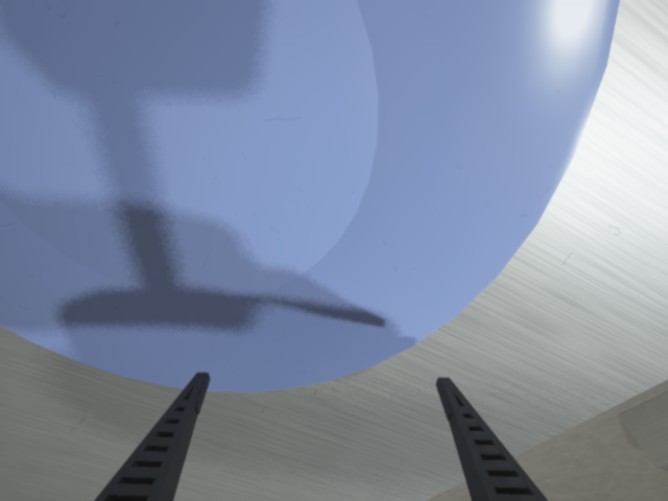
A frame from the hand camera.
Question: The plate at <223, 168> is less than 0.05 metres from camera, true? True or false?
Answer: false

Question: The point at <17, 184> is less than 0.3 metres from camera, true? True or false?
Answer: true

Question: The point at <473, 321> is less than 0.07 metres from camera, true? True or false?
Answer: false

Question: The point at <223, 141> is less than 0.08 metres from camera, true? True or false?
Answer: false

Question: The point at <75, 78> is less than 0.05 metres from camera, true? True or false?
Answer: false

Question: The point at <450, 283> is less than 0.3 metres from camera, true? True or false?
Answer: true

